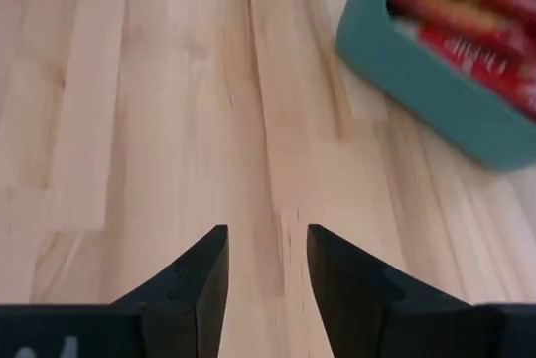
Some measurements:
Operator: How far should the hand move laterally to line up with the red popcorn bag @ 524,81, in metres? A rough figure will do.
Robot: The side-to-side move that centers the gripper on the red popcorn bag @ 524,81 is 0.23 metres to the right.
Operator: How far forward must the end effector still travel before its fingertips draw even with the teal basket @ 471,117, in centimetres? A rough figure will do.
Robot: Looking down the gripper's axis, the fingertips are behind the teal basket @ 471,117 by 20 centimetres.
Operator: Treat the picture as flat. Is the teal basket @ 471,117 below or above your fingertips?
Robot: In the picture, the teal basket @ 471,117 is above the fingertips.
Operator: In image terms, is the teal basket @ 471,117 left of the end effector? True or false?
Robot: false
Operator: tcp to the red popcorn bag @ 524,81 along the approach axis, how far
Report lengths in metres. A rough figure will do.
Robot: Along the gripper's pointing direction, the red popcorn bag @ 524,81 lies ahead of the fingertips by 0.19 metres.
